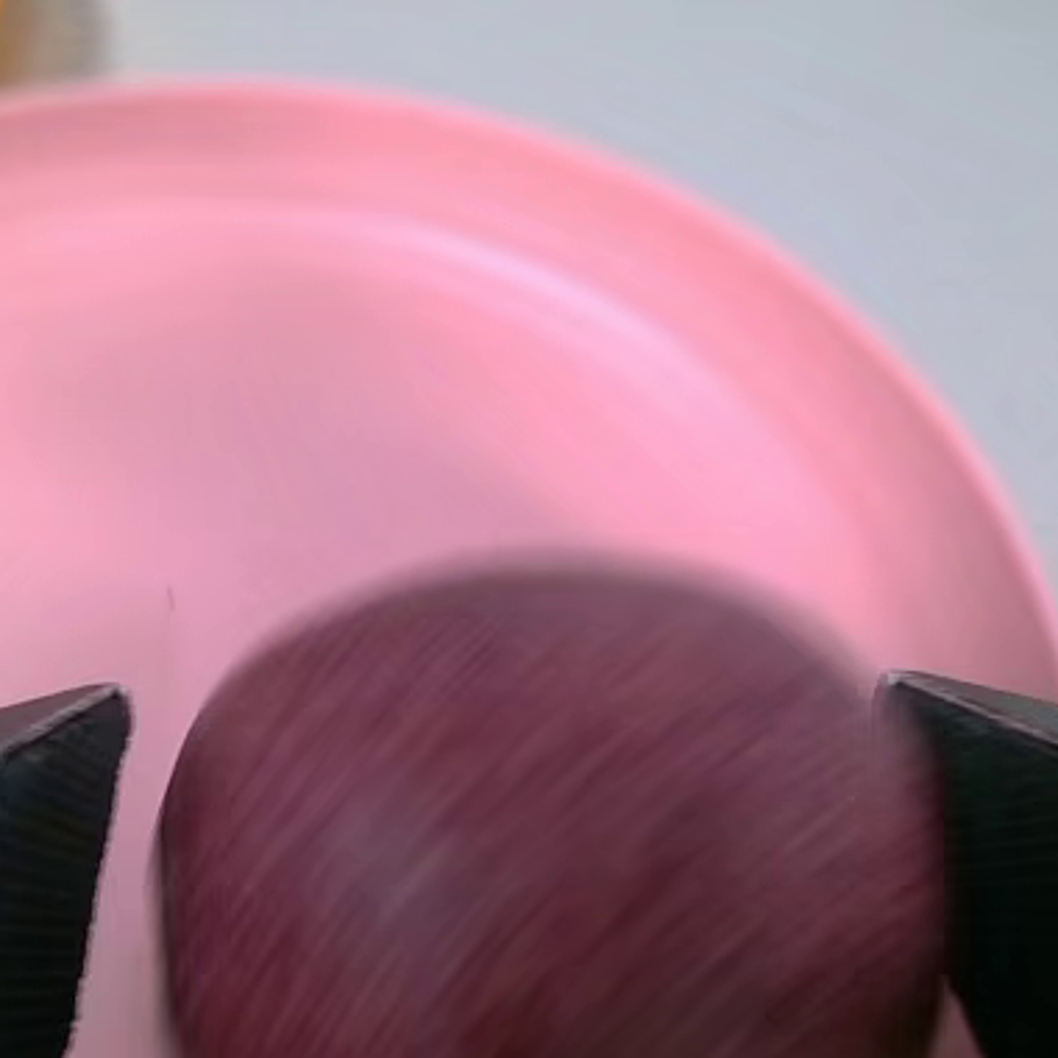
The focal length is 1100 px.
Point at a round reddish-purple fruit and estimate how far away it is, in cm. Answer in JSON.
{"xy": [533, 928], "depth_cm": 7.2}
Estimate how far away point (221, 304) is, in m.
0.168
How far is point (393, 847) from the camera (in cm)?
7.5
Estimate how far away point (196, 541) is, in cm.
14.5
